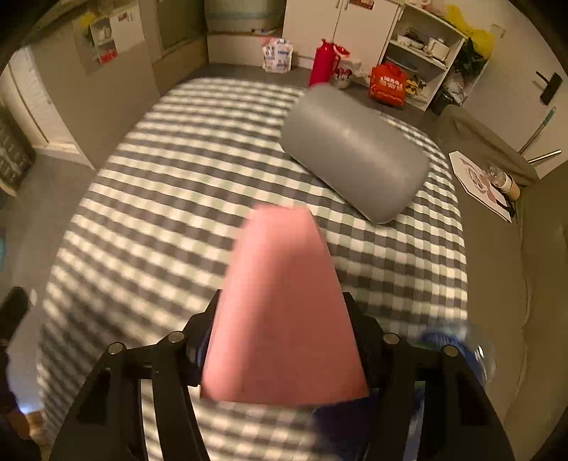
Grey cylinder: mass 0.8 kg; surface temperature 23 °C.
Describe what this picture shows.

A black gripper is around a pink object above a table with a checkered cloth, with a grey cylinder lying on the cloth and shelves and cupboards in the background.

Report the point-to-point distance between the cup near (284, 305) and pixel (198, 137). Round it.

7 inches

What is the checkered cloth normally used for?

It is normally used to cover and protect a table.

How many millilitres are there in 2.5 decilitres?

There are 250 millilitres in 2.5 decilitres.

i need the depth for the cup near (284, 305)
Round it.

3 inches

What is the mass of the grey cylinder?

The grey cylinder has a mass of 0.8 kg.

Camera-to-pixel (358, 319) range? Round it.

3 inches

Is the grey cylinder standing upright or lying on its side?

The grey cylinder is lying on its side.

